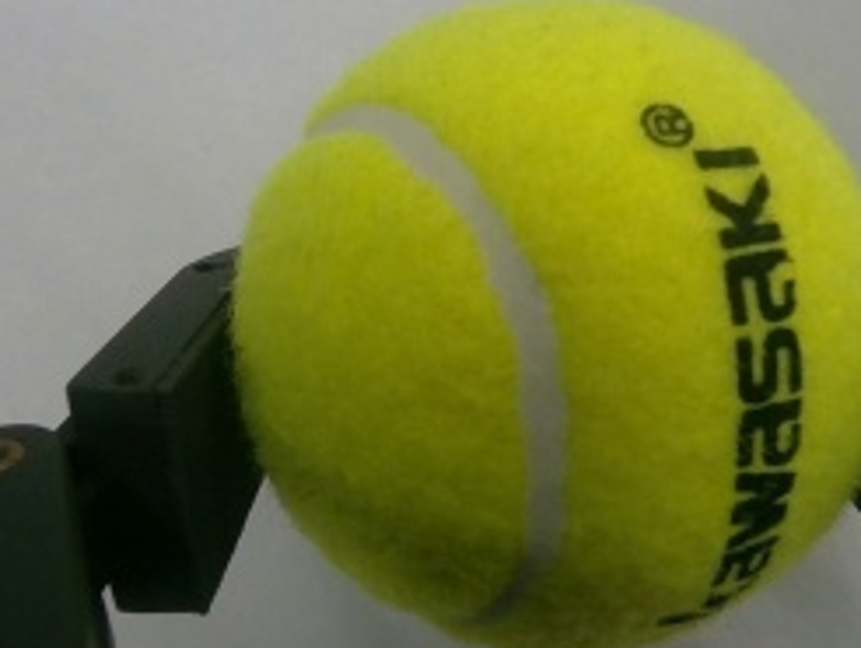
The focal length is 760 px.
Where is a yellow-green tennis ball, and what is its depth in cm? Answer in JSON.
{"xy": [568, 316], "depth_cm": 6.0}
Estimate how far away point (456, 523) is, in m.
0.067
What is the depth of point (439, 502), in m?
0.067
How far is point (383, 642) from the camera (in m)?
0.138
